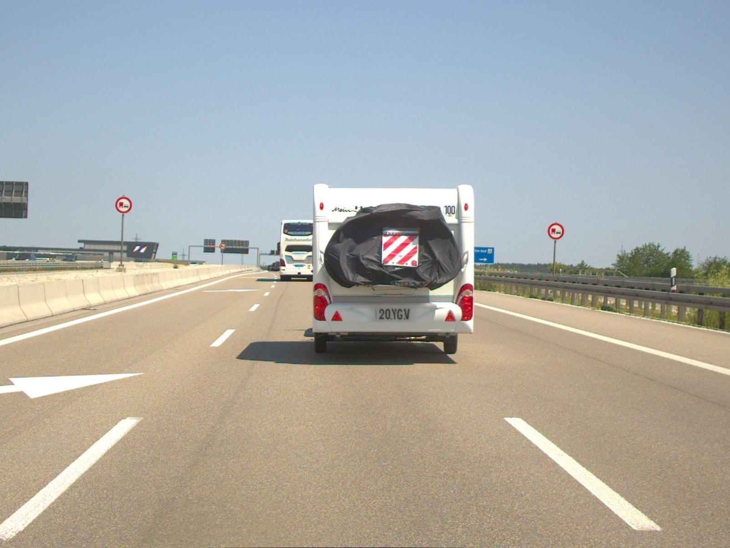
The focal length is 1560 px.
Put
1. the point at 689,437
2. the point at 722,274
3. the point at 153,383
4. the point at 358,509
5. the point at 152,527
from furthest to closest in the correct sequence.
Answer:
1. the point at 722,274
2. the point at 153,383
3. the point at 689,437
4. the point at 358,509
5. the point at 152,527

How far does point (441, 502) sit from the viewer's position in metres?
9.73

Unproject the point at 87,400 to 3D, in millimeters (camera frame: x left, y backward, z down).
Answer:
(2863, -16089, 1293)

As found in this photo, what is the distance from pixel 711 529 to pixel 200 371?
12.2 meters

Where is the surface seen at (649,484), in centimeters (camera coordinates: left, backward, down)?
(-191, -1055, 141)

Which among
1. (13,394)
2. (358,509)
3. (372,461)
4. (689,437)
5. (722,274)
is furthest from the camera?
(722,274)

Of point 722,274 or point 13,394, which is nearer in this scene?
point 13,394

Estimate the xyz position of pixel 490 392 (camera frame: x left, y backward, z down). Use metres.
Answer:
(-1.41, -17.65, 1.32)

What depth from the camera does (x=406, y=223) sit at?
20355mm

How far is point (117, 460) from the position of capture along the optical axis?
1151 cm

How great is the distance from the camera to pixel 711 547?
8.30m

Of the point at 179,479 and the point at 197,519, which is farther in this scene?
the point at 179,479

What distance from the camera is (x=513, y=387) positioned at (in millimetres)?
18347

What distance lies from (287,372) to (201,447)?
807cm

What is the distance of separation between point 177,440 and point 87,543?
4.48 meters

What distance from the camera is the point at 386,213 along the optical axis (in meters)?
20.3

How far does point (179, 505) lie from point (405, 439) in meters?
3.89

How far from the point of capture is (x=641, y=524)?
354 inches

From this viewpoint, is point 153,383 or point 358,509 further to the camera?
point 153,383

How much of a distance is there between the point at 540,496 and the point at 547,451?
2195 millimetres

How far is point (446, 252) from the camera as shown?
2028 centimetres

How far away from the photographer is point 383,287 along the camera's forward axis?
2019 centimetres

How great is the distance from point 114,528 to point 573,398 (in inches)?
357
